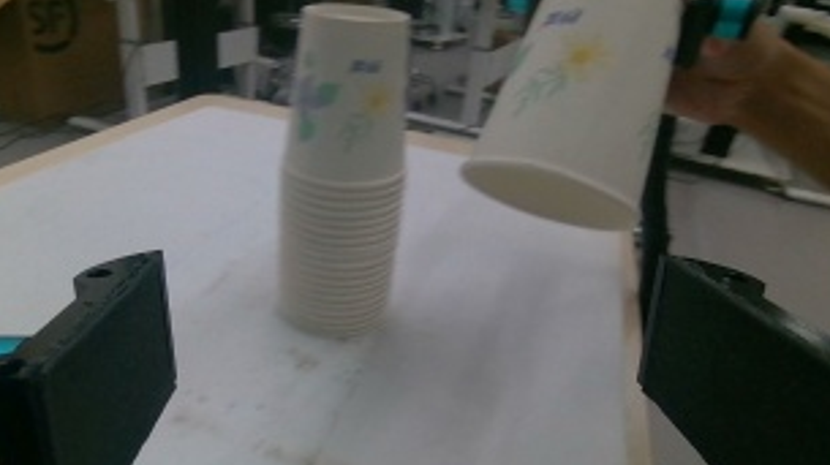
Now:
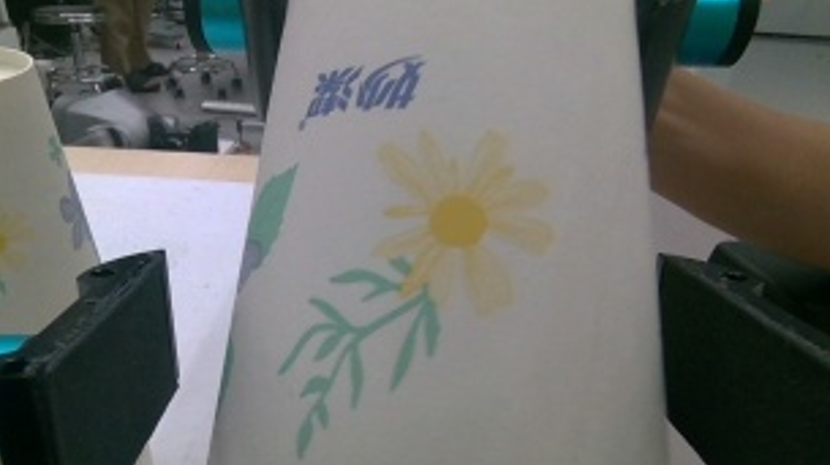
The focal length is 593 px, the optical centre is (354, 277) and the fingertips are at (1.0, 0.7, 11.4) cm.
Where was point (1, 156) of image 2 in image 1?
[390, 58]
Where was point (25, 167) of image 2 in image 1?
[397, 66]
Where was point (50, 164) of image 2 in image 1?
[405, 69]
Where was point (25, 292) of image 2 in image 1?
[380, 130]
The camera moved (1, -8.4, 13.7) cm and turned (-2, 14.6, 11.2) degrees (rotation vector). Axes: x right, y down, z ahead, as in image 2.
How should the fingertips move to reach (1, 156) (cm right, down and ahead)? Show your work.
Same point in image 1: (390, 58)
Lens distortion: small
Corrected for the turn = (390, 58) rotated by (2, -14.6, -11.2) degrees = (190, 40)
Shift in x = 190 - 1 = 189 px
Pixels from centre = 190 - 354 = -164 px
Depth = (focal length · move right - pixels from centre · move ahead) / shift = (593 · 1 - (-164) · 13.7) / 189 = (593 - (-2246.8)) / 189 = 2839.8 / 189 = 15.0 cm
Right of the camera = (x - centre x) · depth / focal length = (1 - 354) · 15.0 / 593 = -8.9 cm
Down from the camera = (y - centre y) · depth / focal length = (156 - 277) · 15.0 / 593 = -3.1 cm
From the fingertips = (right, down, depth) - fingertips = (-8.9, -3.1, 15.0) - (1.0, 0.7, 11.4) = (-9.9, -3.8, 3.6) cm
Between the fingers? no
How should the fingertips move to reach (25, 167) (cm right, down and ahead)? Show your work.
Same point in image 1: (397, 66)
Lens distortion: small
Corrected for the turn = (397, 66) rotated by (2, -14.6, -11.2) degrees = (199, 48)
Shift in x = 199 - 25 = 174 px
Pixels from centre = 199 - 354 = -155 px
Depth = (focal length · move right - pixels from centre · move ahead) / shift = (593 · 1 - (-155) · 13.7) / 174 = (593 - (-2123.5)) / 174 = 2716.5 / 174 = 15.6 cm
Right of the camera = (x - centre x) · depth / focal length = (25 - 354) · 15.6 / 593 = -8.7 cm
Down from the camera = (y - centre y) · depth / focal length = (167 - 277) · 15.6 / 593 = -2.9 cm
From the fingertips = (right, down, depth) - fingertips = (-8.7, -2.9, 15.6) - (1.0, 0.7, 11.4) = (-9.7, -3.6, 4.2) cm
Between the fingers? no
